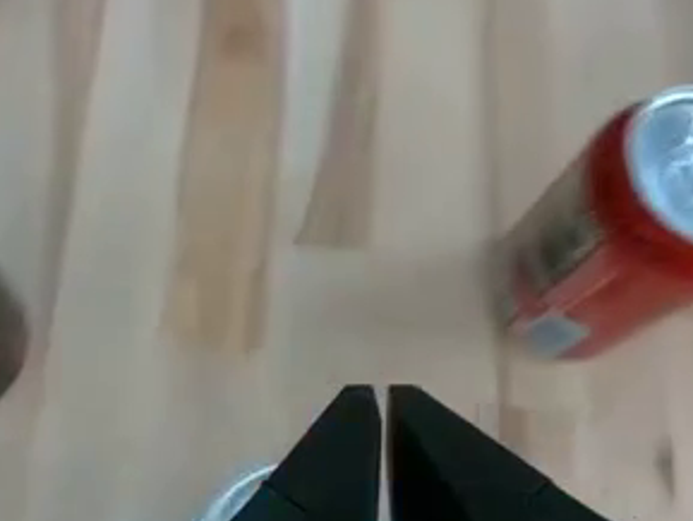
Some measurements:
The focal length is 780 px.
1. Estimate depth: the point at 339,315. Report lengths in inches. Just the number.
13.0
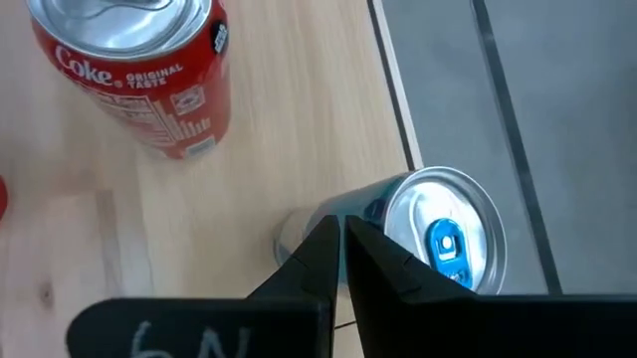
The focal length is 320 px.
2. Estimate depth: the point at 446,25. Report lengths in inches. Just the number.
56.3
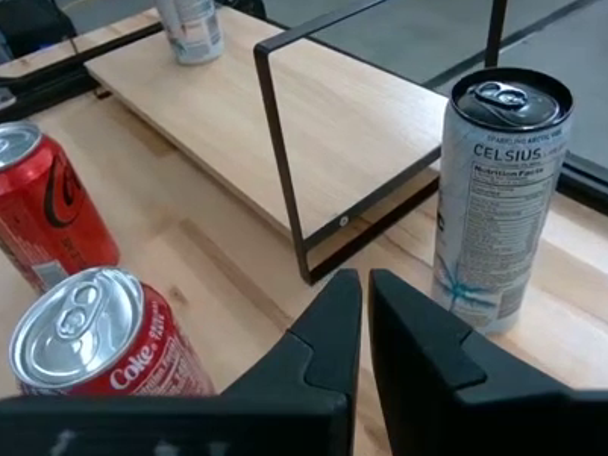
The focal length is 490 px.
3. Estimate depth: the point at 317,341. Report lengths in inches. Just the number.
2.8
